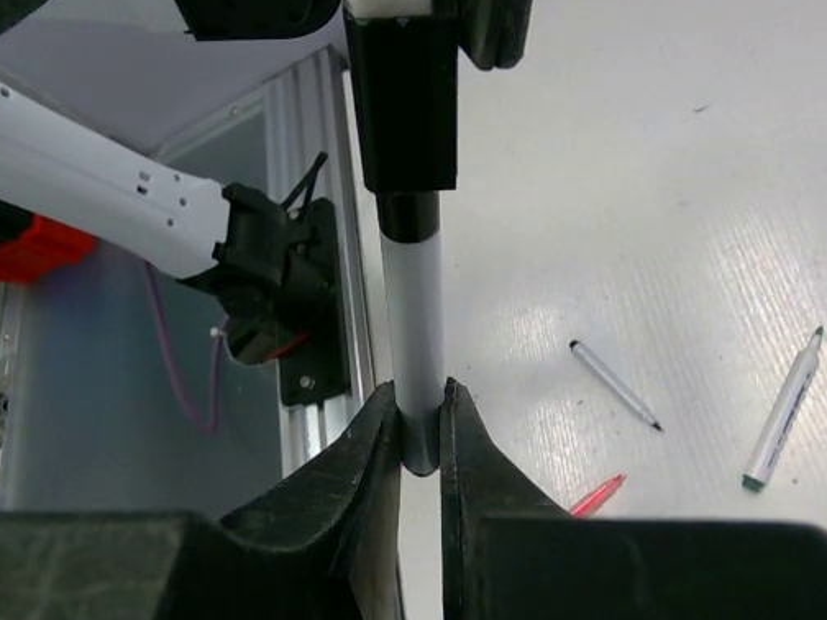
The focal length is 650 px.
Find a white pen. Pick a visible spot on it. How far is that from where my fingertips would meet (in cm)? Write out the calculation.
Where the fingertips would meet: pixel (422, 398), depth ≈ 14.9 cm
White pen: pixel (796, 386), depth ≈ 39.9 cm
Forward = object depth − fingertip depth = 39.9 − 14.9 = 25.0 cm
Right of the fingertips ≈ 22.4 cm
Down from the fingertips ≈ 2.4 cm
Distance = √(forward² + right² + down²) = √(25.0² + 22.4² + 2.4²) = 33.7 cm
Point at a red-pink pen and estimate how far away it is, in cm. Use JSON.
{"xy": [588, 506], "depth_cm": 43.6}
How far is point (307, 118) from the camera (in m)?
0.691
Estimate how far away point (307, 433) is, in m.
0.563
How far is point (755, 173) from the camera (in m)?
0.458
